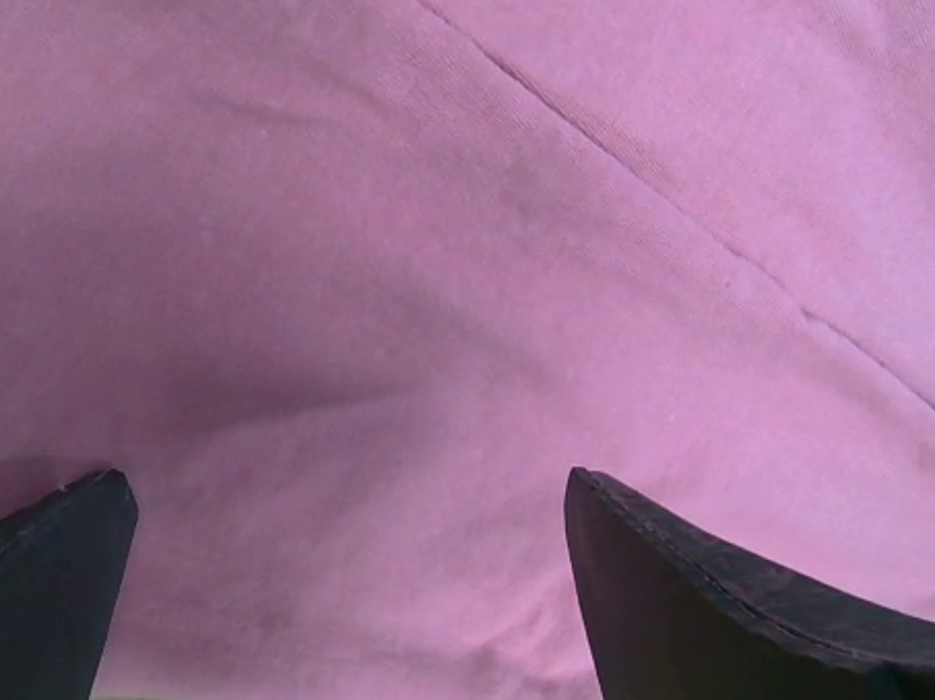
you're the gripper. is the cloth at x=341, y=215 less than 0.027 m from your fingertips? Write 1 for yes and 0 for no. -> 0
